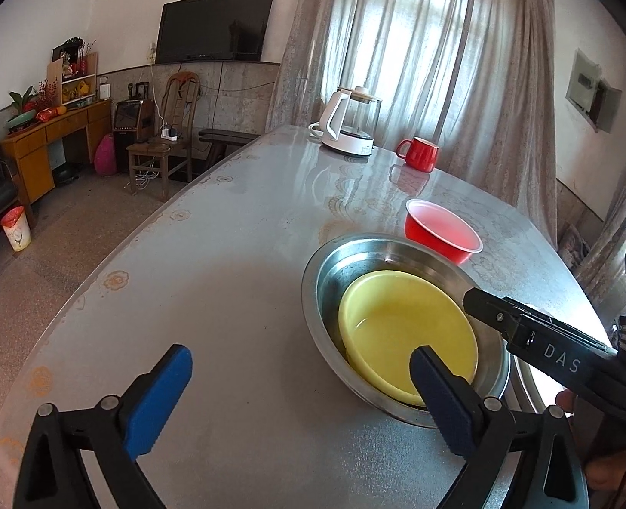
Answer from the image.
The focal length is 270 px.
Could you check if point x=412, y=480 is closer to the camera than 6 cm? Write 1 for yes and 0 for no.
0
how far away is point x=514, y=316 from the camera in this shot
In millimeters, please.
About 114 mm.
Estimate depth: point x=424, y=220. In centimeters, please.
Around 35.2 cm.
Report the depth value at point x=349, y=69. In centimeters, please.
It's roughly 146.3 cm from the lens.
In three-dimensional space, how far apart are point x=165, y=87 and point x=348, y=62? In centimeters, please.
Roughly 151.9 cm in a straight line.
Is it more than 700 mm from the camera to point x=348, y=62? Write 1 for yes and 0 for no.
1
